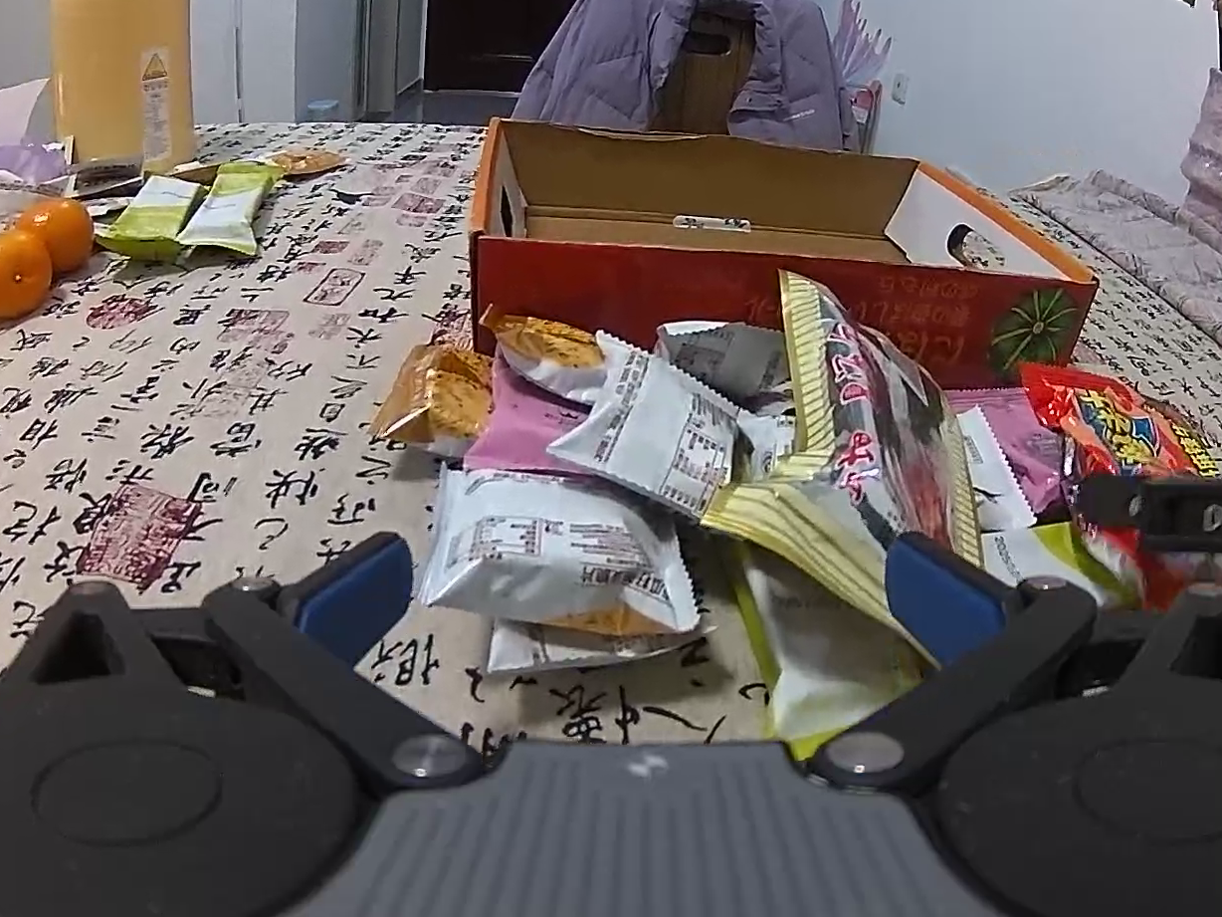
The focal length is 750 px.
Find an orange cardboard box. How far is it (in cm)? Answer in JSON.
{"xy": [655, 198], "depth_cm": 53.0}
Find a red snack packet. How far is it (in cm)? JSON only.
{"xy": [1114, 428], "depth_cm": 25.7}
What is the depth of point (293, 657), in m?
0.072
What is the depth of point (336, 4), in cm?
279.7
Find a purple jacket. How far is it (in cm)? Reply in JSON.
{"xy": [610, 55], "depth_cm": 123.0}
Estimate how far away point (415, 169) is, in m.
0.602
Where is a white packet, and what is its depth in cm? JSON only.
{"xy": [544, 549], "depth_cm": 18.7}
